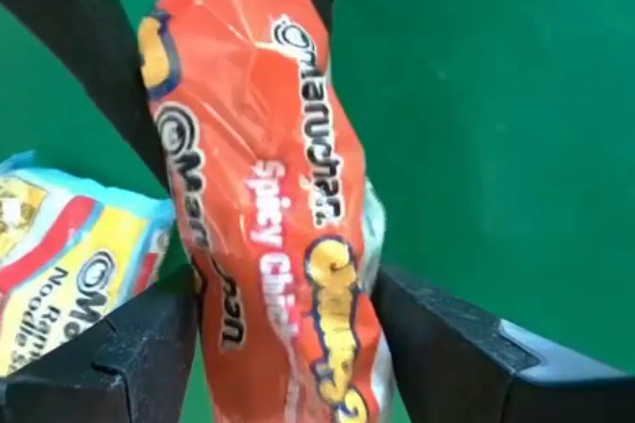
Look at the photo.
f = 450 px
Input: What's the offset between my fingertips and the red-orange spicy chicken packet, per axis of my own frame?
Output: It needs 0.3 inches to the left, 1.2 inches up and 0.8 inches back.
